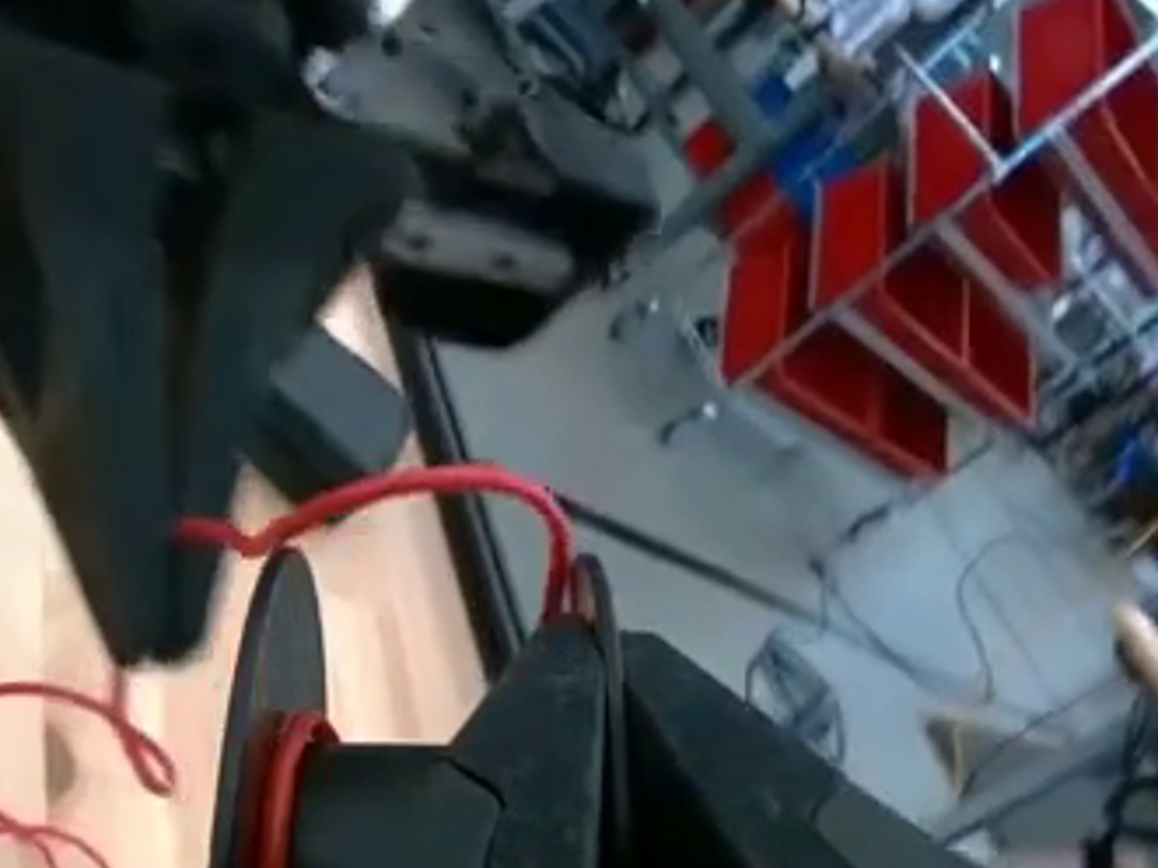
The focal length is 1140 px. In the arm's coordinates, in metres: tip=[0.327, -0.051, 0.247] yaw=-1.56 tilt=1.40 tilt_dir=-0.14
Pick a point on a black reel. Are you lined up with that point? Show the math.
Black reel: at (292, 761)
Where the gripper would land if lowered vertically: below the image
Offset right in the image ~ -0.018 m
Offset up in the image ~ -0.005 m (measured in the arm's xy plane; from this camera angle, the point appears above the landing spot)
Image right, in the arm's axes = (cos(yaw), sin(yaw)) = (cos(-1.56), sin(-1.56)) = (0.011, -1.000)
Image up, in the arm's axes = (-sin(yaw), cos(yaw)) = (1.000, 0.011)
Move = offset right * image right + offset up * image up = -0.018 * (0.011, -1.000) + (-0.005) * (1.000, 0.011) = (-0.005, 0.018) m
New position = tip + move = (0.327, -0.051) + (-0.005, 0.018) = (0.322, -0.033) m
Distance to move = sqrt((-0.005)**2 + 0.018**2) = 0.019 m
Lined up (within 0.02 m)? 0.019 < 0.02, so yes
